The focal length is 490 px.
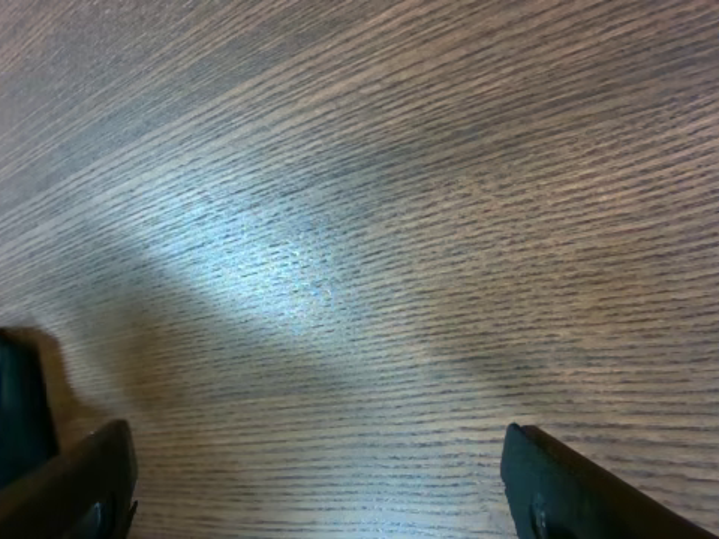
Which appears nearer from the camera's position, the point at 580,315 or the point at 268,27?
the point at 580,315

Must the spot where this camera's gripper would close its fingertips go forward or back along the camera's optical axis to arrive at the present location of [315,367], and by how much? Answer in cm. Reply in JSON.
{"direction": "forward", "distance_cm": 5.8}

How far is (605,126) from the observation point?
111 mm

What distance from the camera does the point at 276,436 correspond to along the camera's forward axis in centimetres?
16.3

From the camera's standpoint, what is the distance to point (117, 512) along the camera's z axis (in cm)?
8.3

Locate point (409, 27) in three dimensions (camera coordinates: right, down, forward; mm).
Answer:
(13, -62, 125)

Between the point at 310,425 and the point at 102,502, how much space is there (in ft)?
0.28

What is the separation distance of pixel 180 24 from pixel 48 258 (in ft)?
0.39

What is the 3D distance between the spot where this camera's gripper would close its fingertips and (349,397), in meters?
0.05

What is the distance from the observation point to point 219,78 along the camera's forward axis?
0.499 ft

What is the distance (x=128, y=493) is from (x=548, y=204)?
0.359 feet

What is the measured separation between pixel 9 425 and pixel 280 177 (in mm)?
179

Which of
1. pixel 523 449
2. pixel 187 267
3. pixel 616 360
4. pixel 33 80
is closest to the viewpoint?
pixel 523 449

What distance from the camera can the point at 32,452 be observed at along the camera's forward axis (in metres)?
0.21

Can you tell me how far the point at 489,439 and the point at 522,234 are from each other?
5.5 cm

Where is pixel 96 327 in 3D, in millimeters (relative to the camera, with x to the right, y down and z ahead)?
(-110, 24, 196)

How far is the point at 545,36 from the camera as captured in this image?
11.3cm

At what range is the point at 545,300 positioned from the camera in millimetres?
121

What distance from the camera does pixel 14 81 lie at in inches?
7.75

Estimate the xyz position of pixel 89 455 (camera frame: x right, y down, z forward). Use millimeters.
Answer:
(-42, 29, 73)

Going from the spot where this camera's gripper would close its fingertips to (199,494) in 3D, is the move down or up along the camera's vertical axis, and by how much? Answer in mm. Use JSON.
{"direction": "down", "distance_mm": 52}

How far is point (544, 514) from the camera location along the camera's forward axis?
3.26 inches

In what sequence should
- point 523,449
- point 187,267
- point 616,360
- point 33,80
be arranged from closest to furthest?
point 523,449
point 616,360
point 187,267
point 33,80

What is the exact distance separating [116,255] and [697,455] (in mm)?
191

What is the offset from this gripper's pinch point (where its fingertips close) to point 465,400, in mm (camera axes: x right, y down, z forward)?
(35, 1, 39)

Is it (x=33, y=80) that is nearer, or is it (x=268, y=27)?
(x=268, y=27)

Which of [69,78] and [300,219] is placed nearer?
[300,219]
